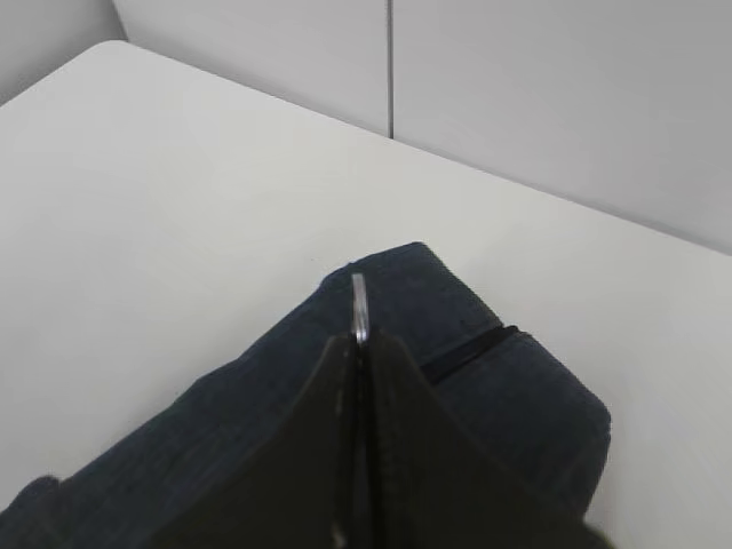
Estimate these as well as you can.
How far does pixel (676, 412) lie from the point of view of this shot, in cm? 34.9 cm
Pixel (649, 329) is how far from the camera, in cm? 38.6 cm
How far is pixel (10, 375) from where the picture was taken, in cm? 41.2 cm
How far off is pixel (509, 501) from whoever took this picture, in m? 0.065 m
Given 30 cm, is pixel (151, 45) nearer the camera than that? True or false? False
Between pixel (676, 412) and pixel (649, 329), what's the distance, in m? 0.059 m
